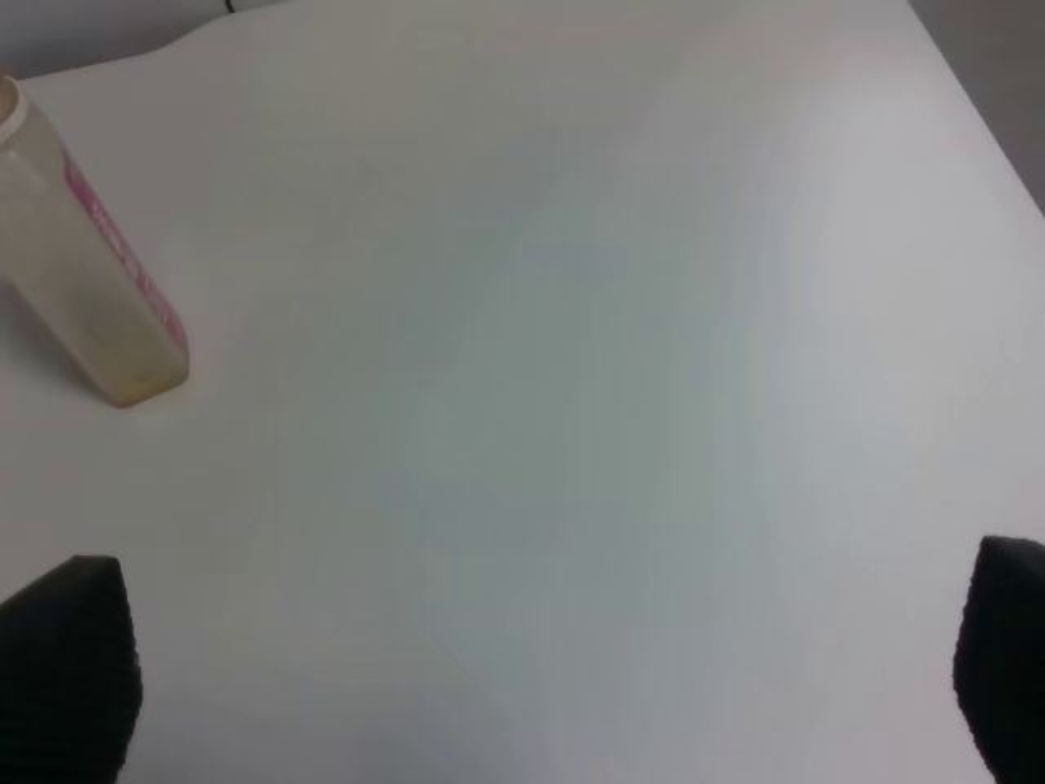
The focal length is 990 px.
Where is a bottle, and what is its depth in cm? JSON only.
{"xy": [67, 257], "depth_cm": 36.7}
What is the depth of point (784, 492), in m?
0.377
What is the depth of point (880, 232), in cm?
45.5
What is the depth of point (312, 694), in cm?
34.5
